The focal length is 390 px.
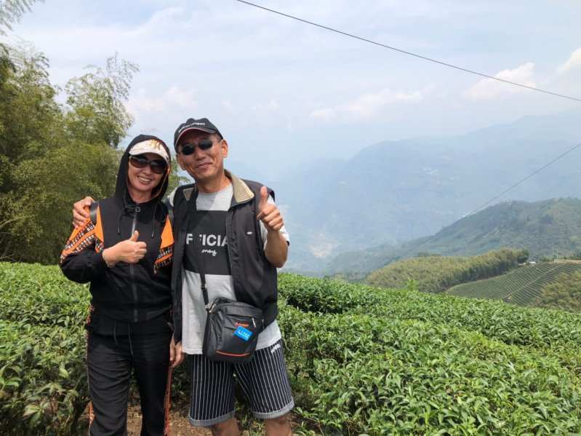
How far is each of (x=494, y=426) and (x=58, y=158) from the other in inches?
508

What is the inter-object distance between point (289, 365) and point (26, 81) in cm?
1542

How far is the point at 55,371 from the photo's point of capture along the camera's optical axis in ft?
7.52

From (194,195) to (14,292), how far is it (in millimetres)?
3374

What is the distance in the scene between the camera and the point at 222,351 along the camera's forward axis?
1922 millimetres

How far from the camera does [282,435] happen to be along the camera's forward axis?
2.14 meters

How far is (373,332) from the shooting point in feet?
10.8

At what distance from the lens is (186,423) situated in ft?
10.4

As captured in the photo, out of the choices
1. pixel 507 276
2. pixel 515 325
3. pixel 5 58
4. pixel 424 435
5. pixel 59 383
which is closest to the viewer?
pixel 424 435

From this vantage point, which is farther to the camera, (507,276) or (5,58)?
(507,276)

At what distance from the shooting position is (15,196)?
11.7m

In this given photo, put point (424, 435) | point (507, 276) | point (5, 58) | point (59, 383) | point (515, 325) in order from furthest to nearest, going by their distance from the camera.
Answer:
point (507, 276) → point (5, 58) → point (515, 325) → point (59, 383) → point (424, 435)

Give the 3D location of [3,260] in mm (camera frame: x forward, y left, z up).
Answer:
(12211, 9097, -1336)

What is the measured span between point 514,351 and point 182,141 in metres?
3.06

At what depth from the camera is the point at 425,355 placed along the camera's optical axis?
2.69 meters

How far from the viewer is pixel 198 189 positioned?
2.19 m

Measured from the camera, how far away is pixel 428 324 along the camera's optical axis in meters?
3.74

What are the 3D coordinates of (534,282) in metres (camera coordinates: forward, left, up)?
(54.16, -34.25, -9.00)

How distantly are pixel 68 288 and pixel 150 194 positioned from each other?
10.2ft

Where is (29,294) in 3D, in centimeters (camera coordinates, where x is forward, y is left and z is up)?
(416, 282, -82)

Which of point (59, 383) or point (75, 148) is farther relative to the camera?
point (75, 148)

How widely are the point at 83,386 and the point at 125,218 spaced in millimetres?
1097
